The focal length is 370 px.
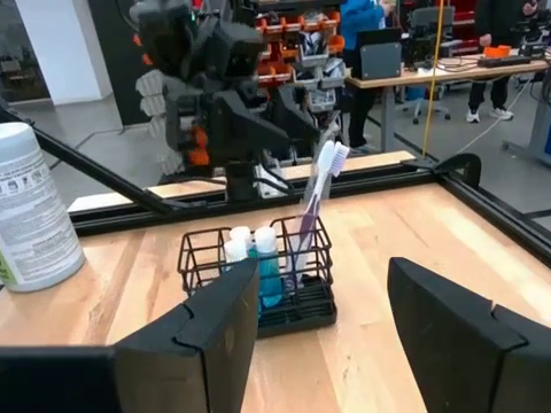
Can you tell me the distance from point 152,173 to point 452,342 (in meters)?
3.227

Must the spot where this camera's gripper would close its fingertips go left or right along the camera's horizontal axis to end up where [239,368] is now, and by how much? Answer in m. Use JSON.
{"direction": "left", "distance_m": 0.022}

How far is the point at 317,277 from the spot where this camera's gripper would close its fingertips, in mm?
355

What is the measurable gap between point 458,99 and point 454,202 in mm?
4520

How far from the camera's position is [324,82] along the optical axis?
6.751ft

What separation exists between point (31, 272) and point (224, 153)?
1.111 feet

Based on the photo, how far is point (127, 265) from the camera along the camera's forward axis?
54.9 cm

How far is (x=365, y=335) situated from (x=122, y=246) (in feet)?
1.352

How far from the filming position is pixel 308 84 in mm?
2069

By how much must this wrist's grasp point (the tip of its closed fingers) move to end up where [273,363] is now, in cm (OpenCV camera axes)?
(-1.6, 13.6, 25.5)

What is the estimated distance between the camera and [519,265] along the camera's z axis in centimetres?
45.1

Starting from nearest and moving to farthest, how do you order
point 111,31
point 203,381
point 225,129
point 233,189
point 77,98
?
point 203,381 < point 225,129 < point 233,189 < point 111,31 < point 77,98

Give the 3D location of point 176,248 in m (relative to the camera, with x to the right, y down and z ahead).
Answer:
(-0.153, 0.065, 0.577)

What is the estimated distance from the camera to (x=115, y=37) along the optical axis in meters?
3.965

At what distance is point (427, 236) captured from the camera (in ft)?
1.738

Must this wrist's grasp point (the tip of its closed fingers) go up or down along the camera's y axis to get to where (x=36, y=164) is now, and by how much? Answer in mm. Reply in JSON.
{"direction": "up", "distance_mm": 73}

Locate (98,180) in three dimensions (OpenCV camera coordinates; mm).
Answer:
(-283, -41, 598)

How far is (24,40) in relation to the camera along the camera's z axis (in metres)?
4.582

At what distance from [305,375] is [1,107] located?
21.71 inches

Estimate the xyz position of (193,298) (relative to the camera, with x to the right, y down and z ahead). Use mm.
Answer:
(-17, 19, 77)

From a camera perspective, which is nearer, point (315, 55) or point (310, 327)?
point (310, 327)

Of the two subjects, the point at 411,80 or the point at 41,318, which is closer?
the point at 41,318

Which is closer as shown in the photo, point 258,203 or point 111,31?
point 258,203

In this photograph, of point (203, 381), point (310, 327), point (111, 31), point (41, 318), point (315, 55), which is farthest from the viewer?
point (111, 31)

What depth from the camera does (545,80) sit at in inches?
96.76

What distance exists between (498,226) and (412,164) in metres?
0.223

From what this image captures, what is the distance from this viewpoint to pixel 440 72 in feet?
6.881
